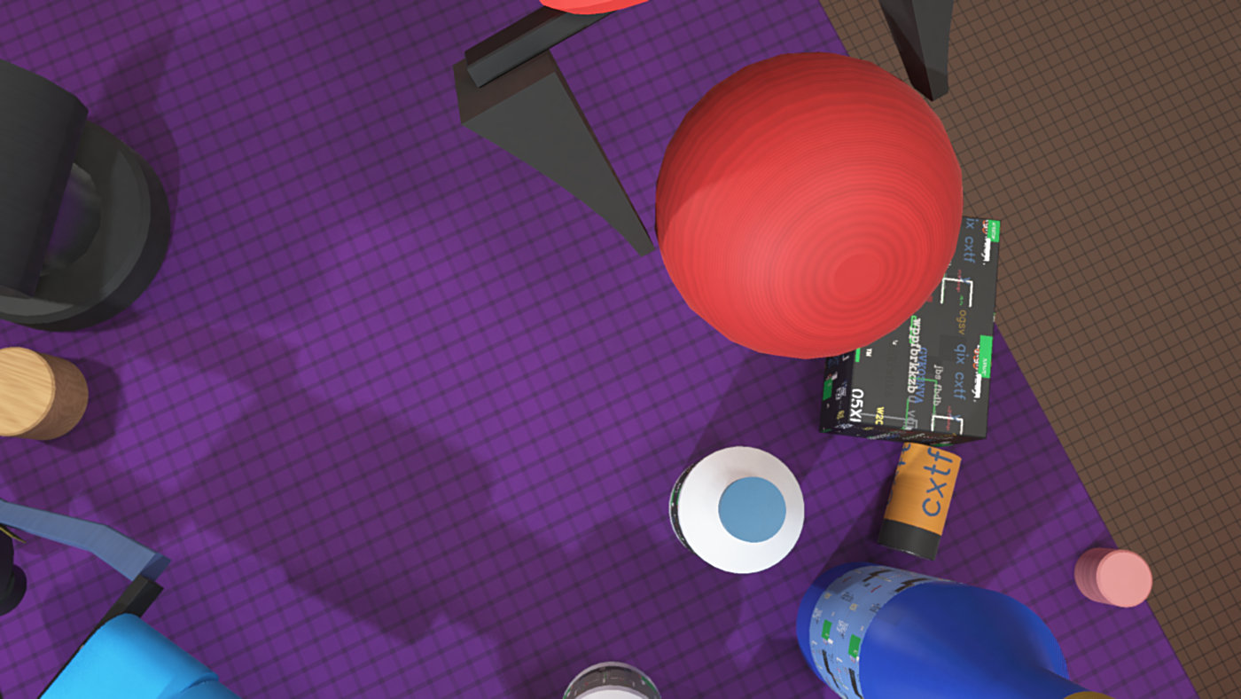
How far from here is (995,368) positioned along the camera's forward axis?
0.605 metres

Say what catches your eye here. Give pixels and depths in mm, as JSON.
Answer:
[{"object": "battery", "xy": [919, 500], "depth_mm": 560}]

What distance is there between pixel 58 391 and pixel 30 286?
78 mm

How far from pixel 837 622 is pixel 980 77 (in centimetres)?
127.4

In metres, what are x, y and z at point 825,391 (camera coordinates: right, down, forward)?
(0.122, 0.025, 0.591)

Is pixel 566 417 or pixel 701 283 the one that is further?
pixel 566 417

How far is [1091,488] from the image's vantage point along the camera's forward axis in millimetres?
1444

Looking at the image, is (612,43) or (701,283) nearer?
(701,283)

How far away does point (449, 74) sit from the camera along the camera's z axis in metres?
0.632

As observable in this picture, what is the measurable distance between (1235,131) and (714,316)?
1601mm

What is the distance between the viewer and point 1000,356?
1.989 feet

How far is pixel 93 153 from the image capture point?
58.6 cm

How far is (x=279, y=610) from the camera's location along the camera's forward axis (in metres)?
0.581

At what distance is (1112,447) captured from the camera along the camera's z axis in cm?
145.3

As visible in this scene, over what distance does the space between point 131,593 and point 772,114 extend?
1.234ft

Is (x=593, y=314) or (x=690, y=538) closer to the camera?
(x=690, y=538)

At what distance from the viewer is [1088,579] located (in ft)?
1.861

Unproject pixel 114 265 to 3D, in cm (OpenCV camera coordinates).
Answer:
(-29.3, -4.9, 57.6)
